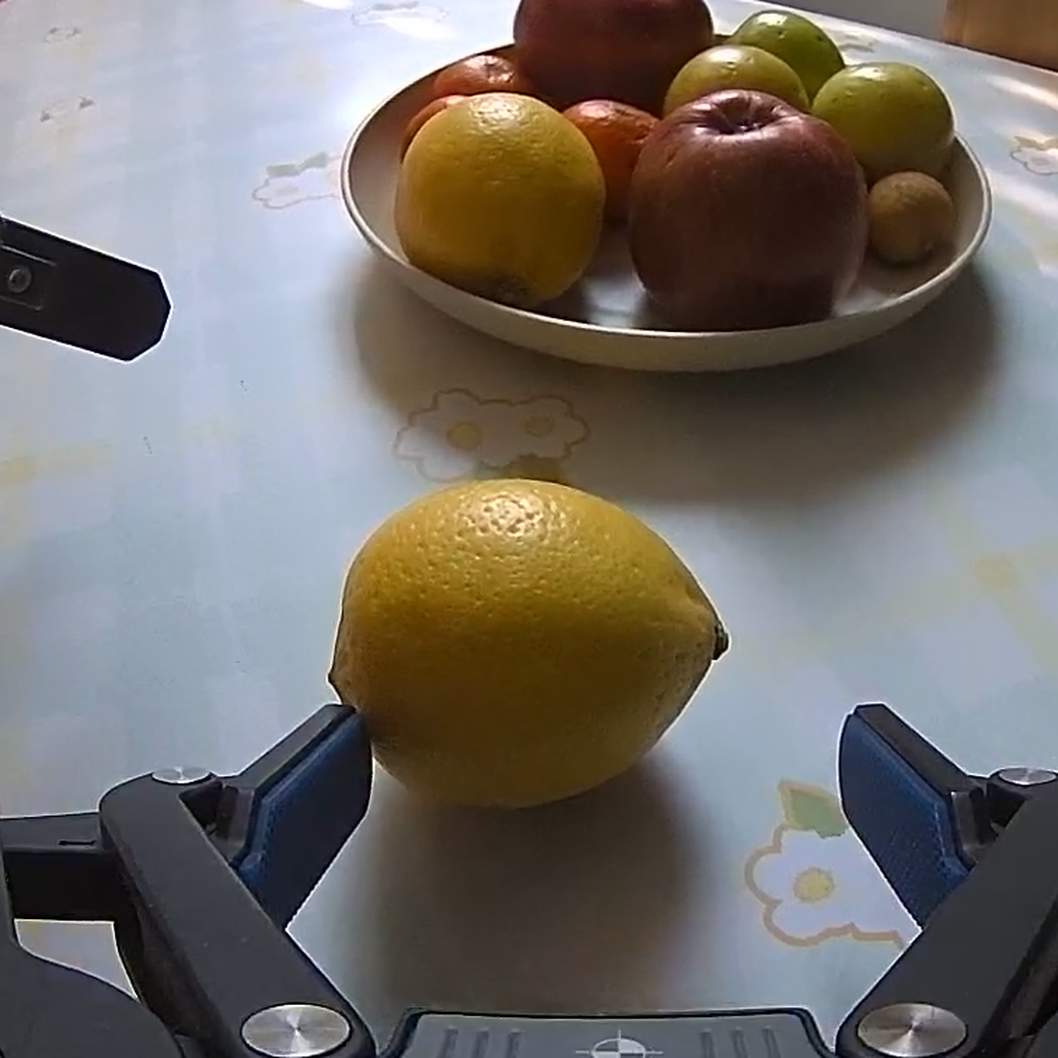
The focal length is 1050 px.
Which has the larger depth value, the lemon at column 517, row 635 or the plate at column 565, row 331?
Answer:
plate
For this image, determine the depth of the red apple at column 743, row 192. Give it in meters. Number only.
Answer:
0.24
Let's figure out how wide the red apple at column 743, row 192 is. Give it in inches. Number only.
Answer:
2
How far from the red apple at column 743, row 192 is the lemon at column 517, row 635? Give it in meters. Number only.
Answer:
0.14
